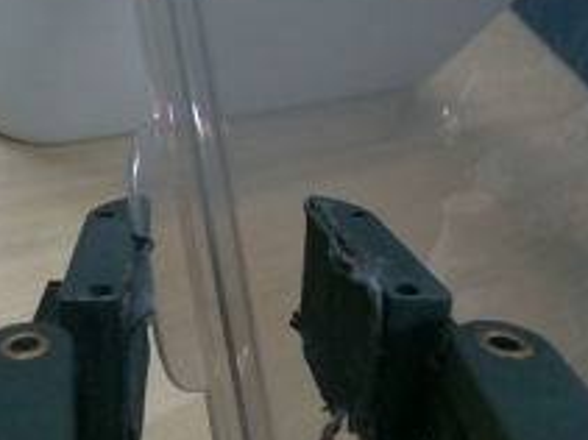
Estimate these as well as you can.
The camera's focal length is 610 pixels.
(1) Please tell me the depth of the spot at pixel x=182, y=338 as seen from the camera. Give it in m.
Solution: approx. 0.112 m
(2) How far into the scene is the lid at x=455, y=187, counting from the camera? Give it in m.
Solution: approx. 0.237 m
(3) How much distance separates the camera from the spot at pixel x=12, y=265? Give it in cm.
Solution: approx. 16.8 cm
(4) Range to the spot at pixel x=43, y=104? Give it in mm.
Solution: approx. 179 mm
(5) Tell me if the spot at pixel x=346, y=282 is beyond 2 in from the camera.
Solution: yes
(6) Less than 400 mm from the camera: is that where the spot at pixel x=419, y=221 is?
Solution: yes
